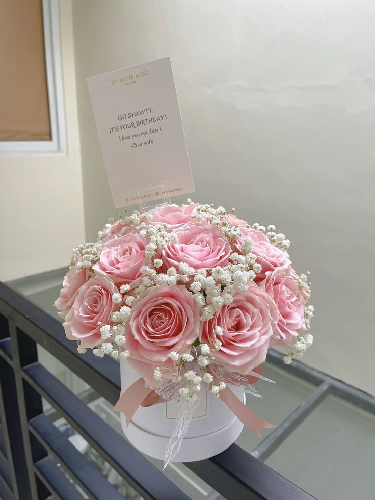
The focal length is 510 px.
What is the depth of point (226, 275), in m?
0.484
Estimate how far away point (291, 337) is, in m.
0.512
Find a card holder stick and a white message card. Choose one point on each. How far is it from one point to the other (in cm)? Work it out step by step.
Card holder stick: pixel (152, 193), depth: about 63.2 cm
White message card: pixel (141, 132), depth: about 61.1 cm
Difference across the image: about 7.2 cm
Depth difference = 63.2 - 61.1 = 2.1 cm
Straight-line distance = sqrt(difference across the image^2 + depth difference^2) = sqrt(7.2^2 + 2.1^2) = 7.5 cm
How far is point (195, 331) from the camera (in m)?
0.480
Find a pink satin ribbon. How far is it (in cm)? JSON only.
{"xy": [226, 396], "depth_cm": 51.1}
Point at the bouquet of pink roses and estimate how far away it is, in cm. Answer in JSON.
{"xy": [187, 297], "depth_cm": 48.8}
